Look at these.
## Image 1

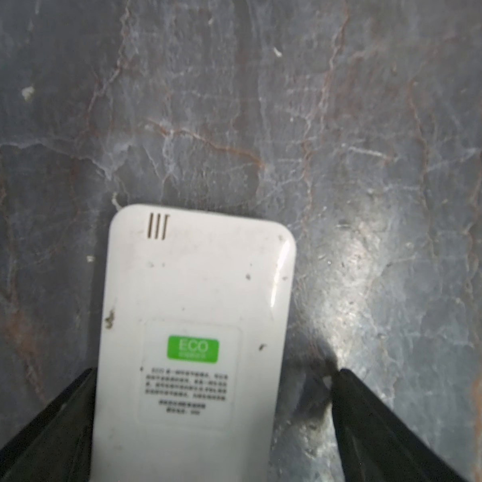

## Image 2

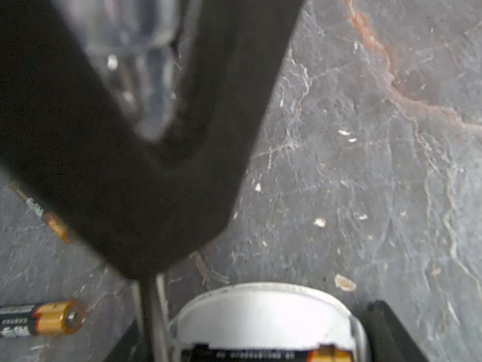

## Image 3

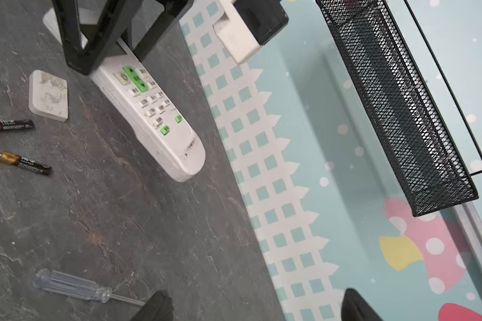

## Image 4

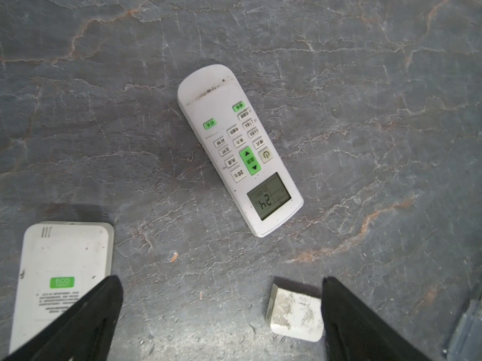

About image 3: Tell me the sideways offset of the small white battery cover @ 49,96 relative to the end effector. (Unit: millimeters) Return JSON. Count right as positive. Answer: {"right_mm": -246}
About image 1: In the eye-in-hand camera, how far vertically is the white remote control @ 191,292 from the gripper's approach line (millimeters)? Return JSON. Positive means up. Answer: {"up_mm": 37}
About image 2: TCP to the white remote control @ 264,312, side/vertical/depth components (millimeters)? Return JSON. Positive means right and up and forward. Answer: {"right_mm": 1, "up_mm": 6, "forward_mm": 0}
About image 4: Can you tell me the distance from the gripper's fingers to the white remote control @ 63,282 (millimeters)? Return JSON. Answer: {"estimate_mm": 120}
